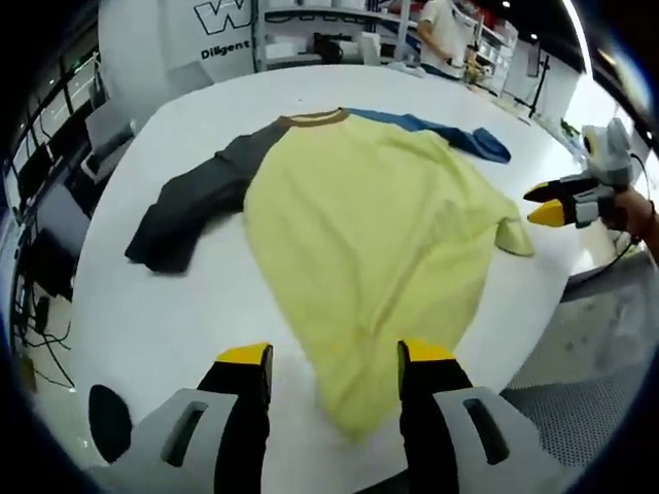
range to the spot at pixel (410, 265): 18.1 cm.
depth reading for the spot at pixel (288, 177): 23.7 cm.
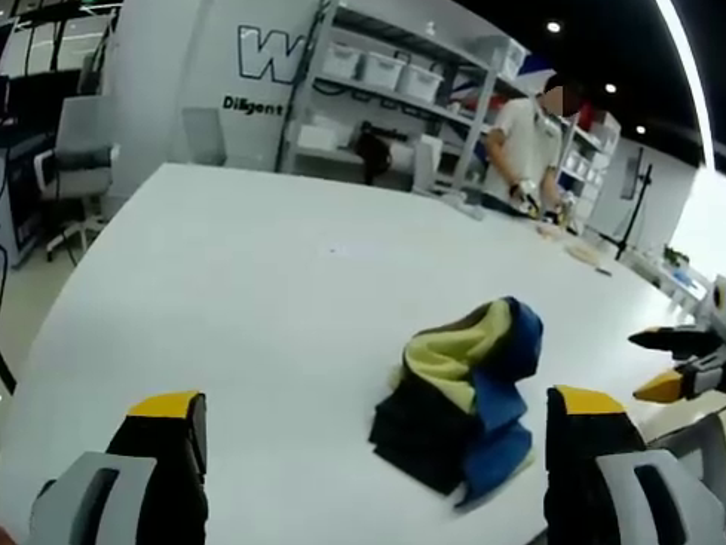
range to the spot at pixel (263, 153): 252.5 cm.
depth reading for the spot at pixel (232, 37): 187.6 cm.
